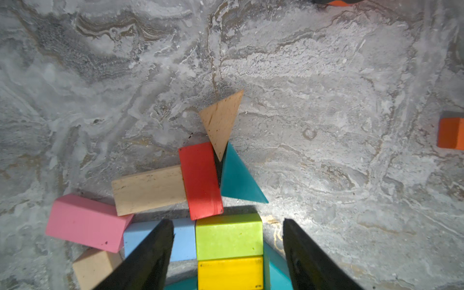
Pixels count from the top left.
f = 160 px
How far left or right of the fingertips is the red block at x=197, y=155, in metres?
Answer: left: 0.03
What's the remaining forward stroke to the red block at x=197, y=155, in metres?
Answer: 0.06
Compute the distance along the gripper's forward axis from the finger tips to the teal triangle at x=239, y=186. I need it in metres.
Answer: 0.04
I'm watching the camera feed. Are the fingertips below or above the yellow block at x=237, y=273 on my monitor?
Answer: above
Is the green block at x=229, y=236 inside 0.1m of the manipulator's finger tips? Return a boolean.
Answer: true
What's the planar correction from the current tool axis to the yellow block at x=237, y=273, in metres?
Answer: right: 0.01, then down: 0.08
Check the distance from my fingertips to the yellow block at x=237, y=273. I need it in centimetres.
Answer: 9
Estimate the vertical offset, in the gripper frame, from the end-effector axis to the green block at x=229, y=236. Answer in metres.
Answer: down: 0.05
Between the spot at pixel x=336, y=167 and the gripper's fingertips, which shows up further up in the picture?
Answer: the spot at pixel x=336, y=167
